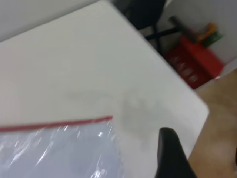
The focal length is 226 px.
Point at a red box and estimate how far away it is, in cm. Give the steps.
Position in the image: (192, 63)
Edge pixels: (176, 45), (211, 79)
Apparent size = √((211 − 176)² + (79 − 45)²) = 49 px
Actual size ≈ 36.1 cm
Distance from the camera = focal length × actual size / apparent size = 226 × 36.1 / 49 = 166.5 cm
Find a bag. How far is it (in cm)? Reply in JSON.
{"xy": [55, 152], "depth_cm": 52.4}
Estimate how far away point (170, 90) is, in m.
0.853
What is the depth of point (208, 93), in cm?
240.6
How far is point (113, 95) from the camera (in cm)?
69.1
